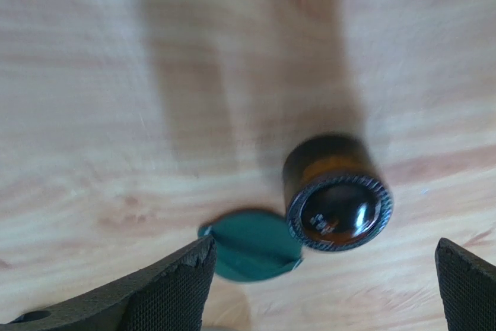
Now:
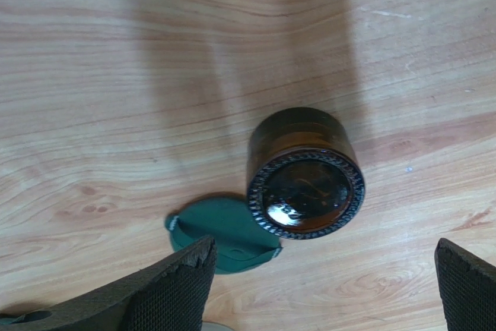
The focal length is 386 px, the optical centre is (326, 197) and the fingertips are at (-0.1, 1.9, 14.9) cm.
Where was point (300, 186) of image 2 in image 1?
[336, 204]
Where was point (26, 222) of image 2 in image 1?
[69, 228]
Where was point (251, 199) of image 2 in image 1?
[292, 214]
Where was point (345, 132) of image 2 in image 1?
[371, 157]
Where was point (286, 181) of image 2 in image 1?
[324, 199]
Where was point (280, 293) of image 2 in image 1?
[294, 302]
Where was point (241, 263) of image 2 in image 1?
[265, 273]
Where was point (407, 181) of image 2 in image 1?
[421, 202]
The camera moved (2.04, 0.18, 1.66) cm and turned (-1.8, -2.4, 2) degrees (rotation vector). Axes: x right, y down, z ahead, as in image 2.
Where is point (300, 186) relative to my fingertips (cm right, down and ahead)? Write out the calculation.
Same point in image 1: (336, 204)
Lens distortion: small
Corrected for the turn = (336, 204) rotated by (1.8, 2.4, -2) degrees = (352, 191)
Parallax in x = 352 − 300 = 52 px
Pixels from centre = 352 − 326 = 26 px
Depth = (focal length × move right − pixels from centre × move ahead) / parallax = (386 × 2.04 − 26 × 1.66) / 52 = (787.44 − 43.16) / 52 = 744.28 / 52 = 14.3 cm
Right of the camera = (x − centre x) × depth / focal length = (300 − 326) × 14.3 / 386 = -1.0 cm
Down from the camera = (y − centre y) × depth / focal length = (186 − 197) × 14.3 / 386 = -0.4 cm
From the fingertips = (right, down, depth) − fingertips = (-1.0, -0.4, 14.3) − (-0.1, 1.9, 14.9) = (-0.9, -2.3, -0.6) cm
Between the fingers? no
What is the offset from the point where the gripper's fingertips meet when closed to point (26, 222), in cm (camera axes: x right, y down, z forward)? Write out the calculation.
Same point in image 1: (69, 228)
Lens distortion: small
Corrected for the turn = (69, 228) rotated by (1.8, 2.4, -2) degrees = (93, 224)
Parallax in x = 93 − 26 = 67 px
Pixels from centre = 93 − 326 = -233 px
Depth = (focal length × move right − pixels from centre × move ahead) / parallax = (386 × 2.04 − (-233) × 1.66) / 67 = (787.44 − (-386.78)) / 67 = 1174.22 / 67 = 17.5 cm
Right of the camera ≈ -13.8 cm
Down from the camera ≈ 1.1 cm
From the fingertips = (right, down, depth) − fingertips = (-13.8, 1.1, 17.5) − (-0.1, 1.9, 14.9) = (-13.7, -0.8, 2.6) cm
Between the fingers? no
